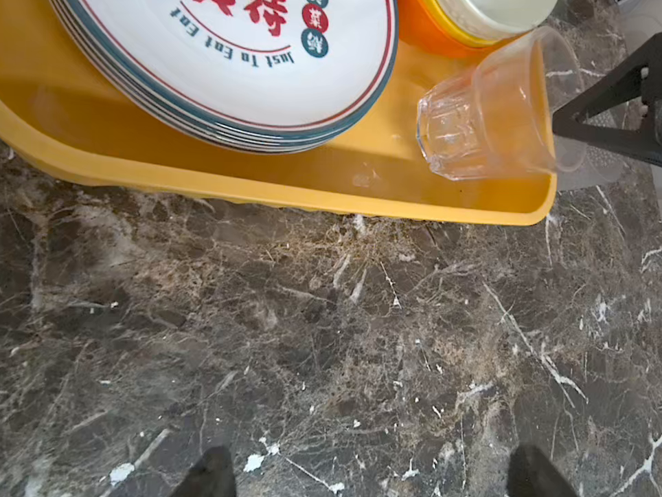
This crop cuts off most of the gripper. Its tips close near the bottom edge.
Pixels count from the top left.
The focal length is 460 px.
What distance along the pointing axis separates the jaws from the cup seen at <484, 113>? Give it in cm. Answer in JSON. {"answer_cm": 20.3}
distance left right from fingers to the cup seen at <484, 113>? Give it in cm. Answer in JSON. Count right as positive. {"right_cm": 6.9}
